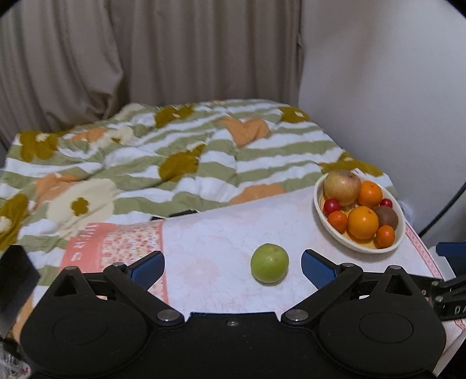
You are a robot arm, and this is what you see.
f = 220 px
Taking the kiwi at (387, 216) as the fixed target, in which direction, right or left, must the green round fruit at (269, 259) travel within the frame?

right

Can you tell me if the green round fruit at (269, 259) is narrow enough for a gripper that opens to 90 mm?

yes

